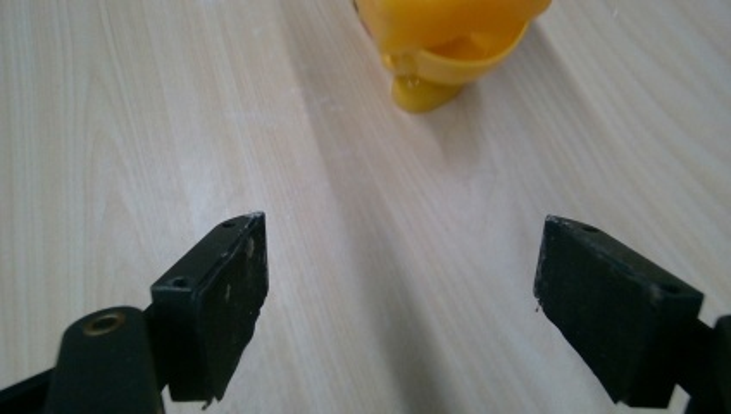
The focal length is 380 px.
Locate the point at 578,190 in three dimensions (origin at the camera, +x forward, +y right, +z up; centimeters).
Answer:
(18.5, 10.6, 0.8)

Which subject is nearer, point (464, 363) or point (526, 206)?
point (464, 363)

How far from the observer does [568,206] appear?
18.3cm

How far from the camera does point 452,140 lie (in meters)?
0.20

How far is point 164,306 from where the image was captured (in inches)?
2.50

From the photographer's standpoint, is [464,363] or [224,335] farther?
[464,363]

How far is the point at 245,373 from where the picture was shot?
0.538ft

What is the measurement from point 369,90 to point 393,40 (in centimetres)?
7.1

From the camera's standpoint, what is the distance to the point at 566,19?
0.719ft

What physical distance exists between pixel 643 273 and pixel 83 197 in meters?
0.23

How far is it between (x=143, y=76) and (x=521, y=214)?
8.80 inches

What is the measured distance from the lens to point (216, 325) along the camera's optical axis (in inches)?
2.75

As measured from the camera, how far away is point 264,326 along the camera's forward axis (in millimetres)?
170

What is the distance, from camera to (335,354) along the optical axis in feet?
0.54

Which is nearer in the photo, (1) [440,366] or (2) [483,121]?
(1) [440,366]

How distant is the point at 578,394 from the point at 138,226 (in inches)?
8.56

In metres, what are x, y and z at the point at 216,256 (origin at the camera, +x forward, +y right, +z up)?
(0.075, -0.030, -0.010)
